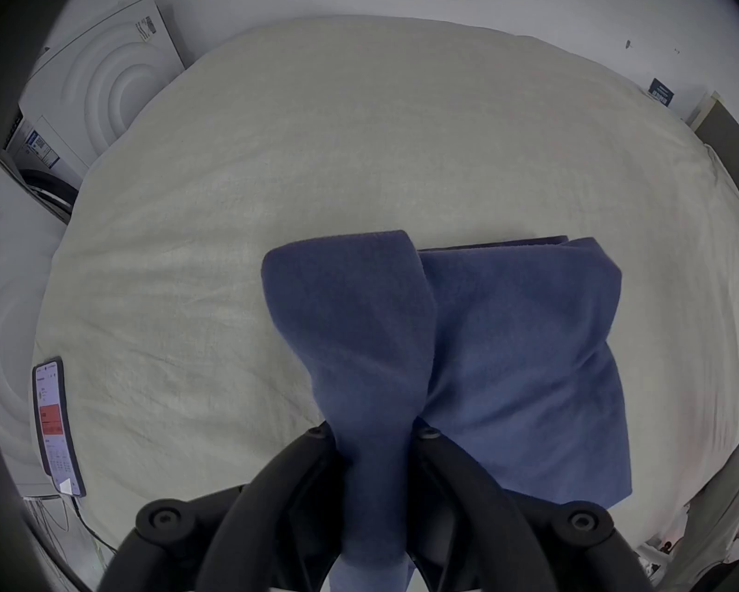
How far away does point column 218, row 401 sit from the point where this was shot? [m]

0.165 m

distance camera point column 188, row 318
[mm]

179 mm

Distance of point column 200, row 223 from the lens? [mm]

201 mm

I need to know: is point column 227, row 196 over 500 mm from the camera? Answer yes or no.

no

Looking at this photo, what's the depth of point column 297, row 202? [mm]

204 mm

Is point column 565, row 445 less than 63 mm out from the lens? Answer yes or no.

no

